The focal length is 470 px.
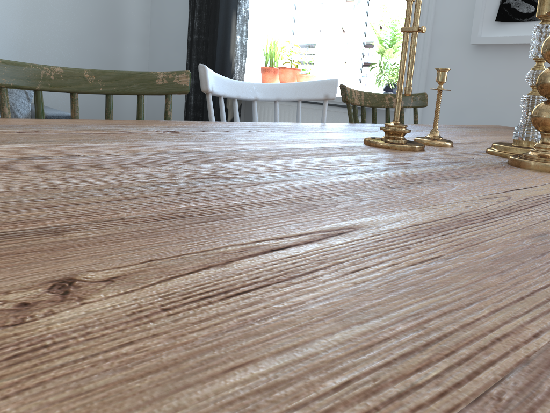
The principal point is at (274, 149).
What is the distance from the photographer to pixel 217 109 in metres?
3.66

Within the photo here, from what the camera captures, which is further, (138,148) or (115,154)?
(138,148)

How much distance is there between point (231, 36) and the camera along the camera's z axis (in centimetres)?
354

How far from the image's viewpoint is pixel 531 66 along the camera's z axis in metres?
2.07

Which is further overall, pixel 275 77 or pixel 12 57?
pixel 12 57

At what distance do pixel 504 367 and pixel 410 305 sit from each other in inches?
2.0

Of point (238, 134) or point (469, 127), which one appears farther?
point (469, 127)

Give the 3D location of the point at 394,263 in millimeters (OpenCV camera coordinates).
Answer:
(69, 66, 273)

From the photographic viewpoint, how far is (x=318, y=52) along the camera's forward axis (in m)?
3.70

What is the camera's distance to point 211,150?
2.17 ft

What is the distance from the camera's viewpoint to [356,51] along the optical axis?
340 centimetres

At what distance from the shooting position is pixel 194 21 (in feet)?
12.6

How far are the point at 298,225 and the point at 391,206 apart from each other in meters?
0.12

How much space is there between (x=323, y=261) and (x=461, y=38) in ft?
7.56

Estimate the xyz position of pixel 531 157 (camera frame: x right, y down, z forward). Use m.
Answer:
(0.41, 0.01, 0.75)

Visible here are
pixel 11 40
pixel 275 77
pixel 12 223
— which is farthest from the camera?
pixel 11 40

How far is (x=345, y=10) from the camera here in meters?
3.49

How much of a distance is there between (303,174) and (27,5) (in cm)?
434

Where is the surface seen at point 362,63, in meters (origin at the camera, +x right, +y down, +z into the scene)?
(0.62, -0.62, 3.38)

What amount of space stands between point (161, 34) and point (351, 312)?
473cm

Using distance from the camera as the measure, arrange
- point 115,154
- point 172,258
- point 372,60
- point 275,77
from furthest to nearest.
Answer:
point 275,77
point 372,60
point 115,154
point 172,258

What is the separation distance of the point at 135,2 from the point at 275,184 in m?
4.67

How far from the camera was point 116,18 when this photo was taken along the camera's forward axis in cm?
459
